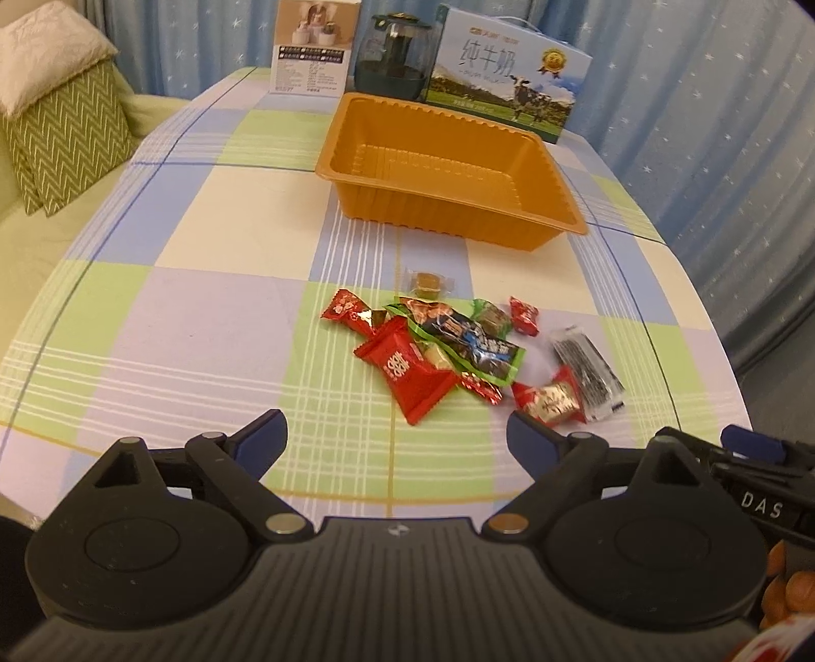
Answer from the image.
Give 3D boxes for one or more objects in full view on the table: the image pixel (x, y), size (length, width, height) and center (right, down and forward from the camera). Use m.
1. red snack packet: [416, 385]; [0.068, 0.033, 0.034]; [-0.003, 0.026, 0.266] m
2. red snack packet: [524, 316]; [0.036, 0.022, 0.019]; [0.103, -0.011, 0.331] m

